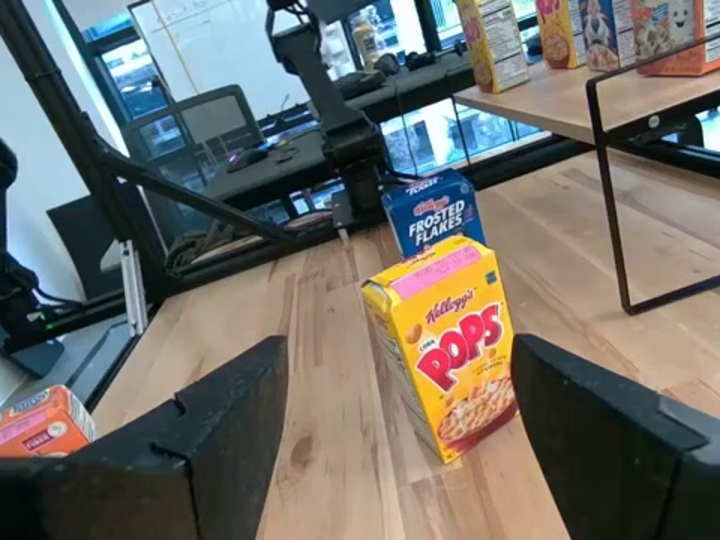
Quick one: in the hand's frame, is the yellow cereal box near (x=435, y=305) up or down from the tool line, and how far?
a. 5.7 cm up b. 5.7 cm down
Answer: b
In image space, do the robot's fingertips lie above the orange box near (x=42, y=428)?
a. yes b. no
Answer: a
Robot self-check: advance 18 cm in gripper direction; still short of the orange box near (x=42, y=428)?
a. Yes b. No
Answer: b
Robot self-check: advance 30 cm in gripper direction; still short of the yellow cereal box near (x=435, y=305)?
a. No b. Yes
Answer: a
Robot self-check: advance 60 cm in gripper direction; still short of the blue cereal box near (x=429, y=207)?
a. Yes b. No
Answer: b
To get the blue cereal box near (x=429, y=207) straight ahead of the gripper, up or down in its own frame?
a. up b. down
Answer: b
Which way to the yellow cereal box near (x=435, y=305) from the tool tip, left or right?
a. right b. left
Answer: a
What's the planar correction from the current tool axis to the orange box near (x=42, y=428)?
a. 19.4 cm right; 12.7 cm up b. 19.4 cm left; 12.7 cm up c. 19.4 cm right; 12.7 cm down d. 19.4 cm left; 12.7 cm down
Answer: d
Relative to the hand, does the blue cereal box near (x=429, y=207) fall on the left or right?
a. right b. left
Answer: a
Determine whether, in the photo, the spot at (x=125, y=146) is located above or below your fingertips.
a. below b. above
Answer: b
